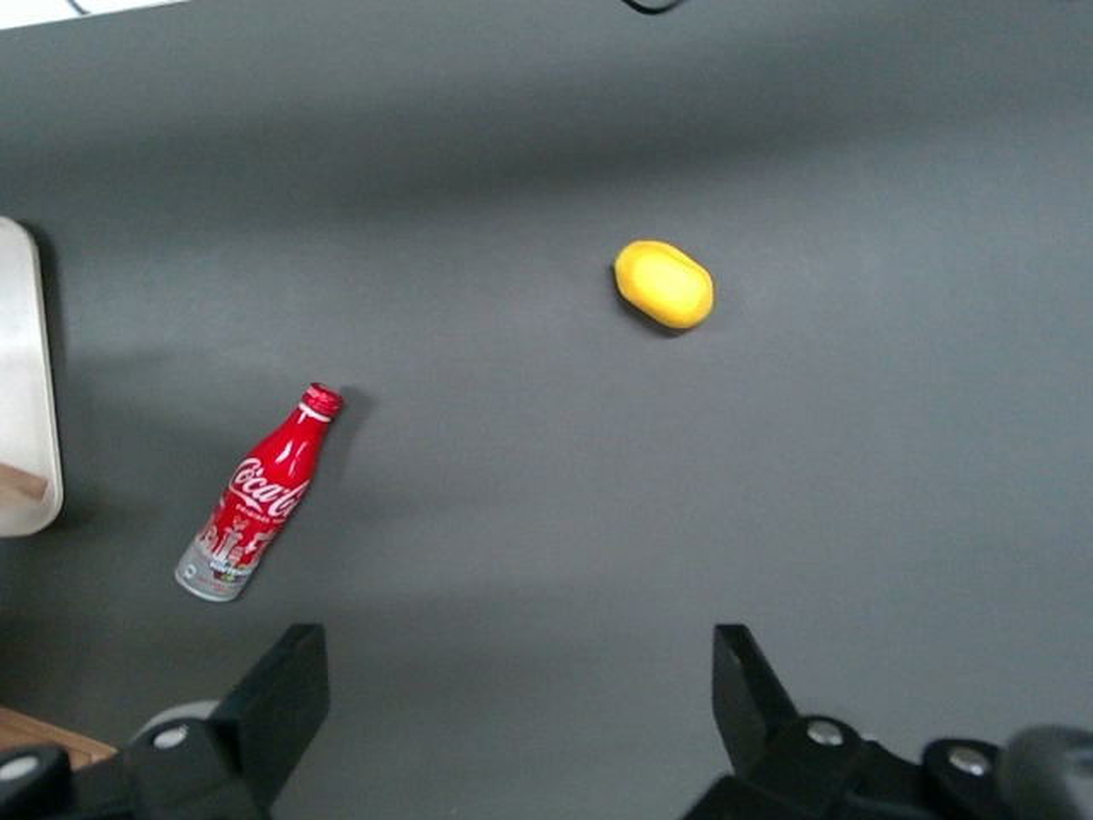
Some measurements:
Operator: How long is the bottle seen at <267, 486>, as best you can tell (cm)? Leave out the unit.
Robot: 19.6
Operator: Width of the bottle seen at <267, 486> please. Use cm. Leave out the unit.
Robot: 5.3
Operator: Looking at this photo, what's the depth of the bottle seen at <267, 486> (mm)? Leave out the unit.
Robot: 515
